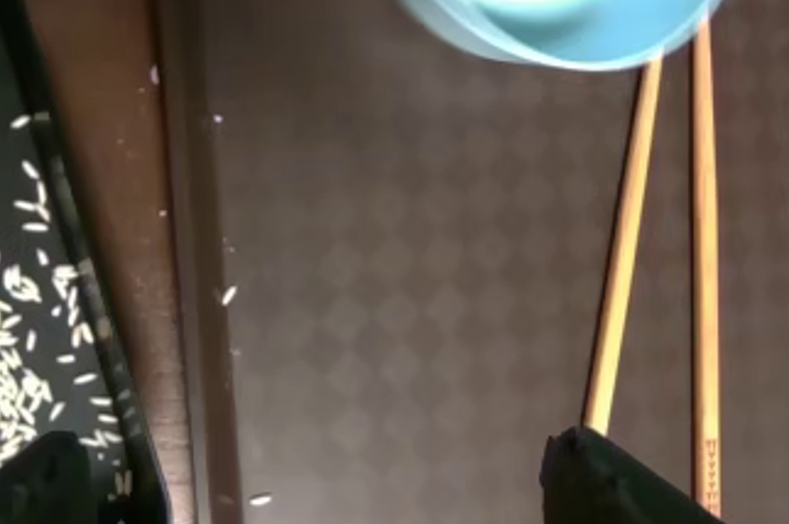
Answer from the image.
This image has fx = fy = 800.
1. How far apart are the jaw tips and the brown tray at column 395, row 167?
17.7 cm
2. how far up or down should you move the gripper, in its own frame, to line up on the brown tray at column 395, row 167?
3.7 cm down
